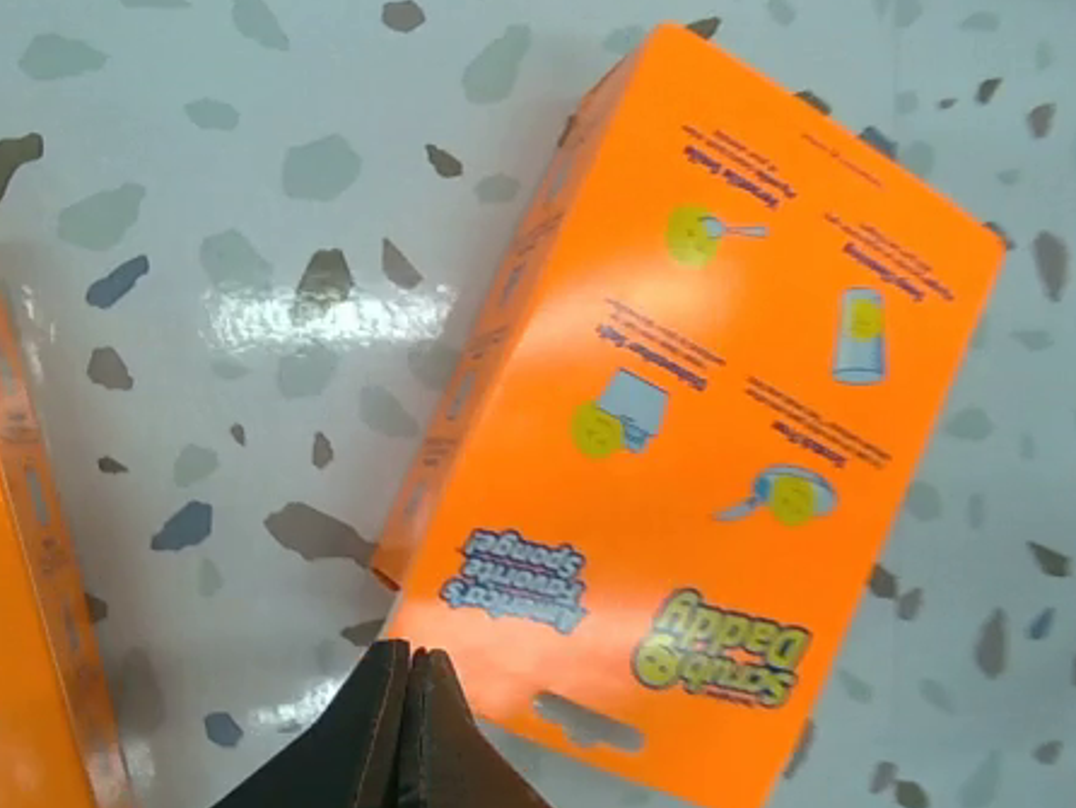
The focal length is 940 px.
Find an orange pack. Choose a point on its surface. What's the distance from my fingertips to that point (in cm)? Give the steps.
Where the fingertips would meet: at (409, 665), depth ≈ 14.8 cm
Orange pack: at (657, 478), depth ≈ 20.2 cm
Ahead = object depth - fingertip depth = 20.2 - 14.8 = 5.4 cm
Right of the fingertips ≈ 5.0 cm
Down from the fingertips ≈ -3.1 cm
Distance = sqrt(ahead^2 + right^2 + down^2) = sqrt(5.4^2 + 5.0^2 + (-3.1)^2) = 8.0 cm
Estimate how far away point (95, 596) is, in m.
0.215
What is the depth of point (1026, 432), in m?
0.279
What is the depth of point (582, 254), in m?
0.195
